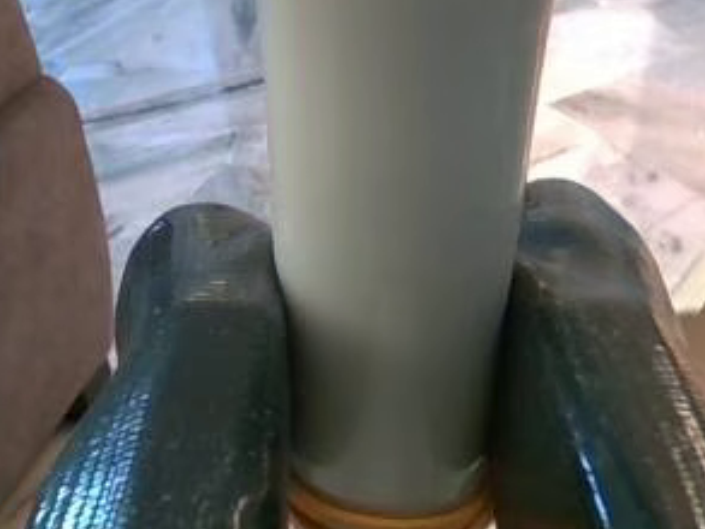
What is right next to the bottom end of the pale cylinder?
An orange-brown ring
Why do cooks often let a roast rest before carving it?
Resting helps the meat hold on to its juices when it is cut.
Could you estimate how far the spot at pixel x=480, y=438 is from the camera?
90 millimeters
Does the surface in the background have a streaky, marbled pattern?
Yes, the surface in the background looks streaky and marbled.
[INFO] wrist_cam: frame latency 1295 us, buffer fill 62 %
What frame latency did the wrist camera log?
The logged frame latency was 1295 us.
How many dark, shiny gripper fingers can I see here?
Two
